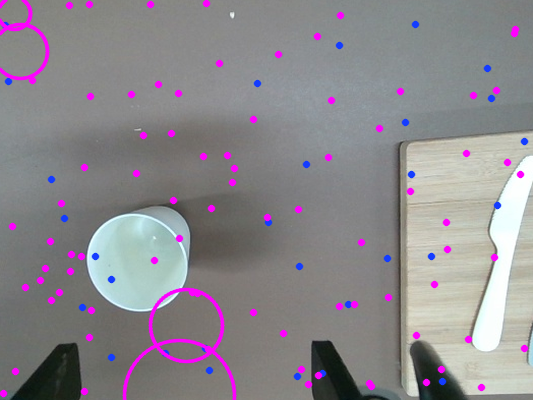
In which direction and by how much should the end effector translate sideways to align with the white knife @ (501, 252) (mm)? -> Compared with the fingertips, the white knife @ (501, 252) sits off to the side by 253 mm to the right.
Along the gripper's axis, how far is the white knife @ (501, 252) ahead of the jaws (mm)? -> Depth-wise, along the approach, the white knife @ (501, 252) lies in front of the fingers by 169 mm.
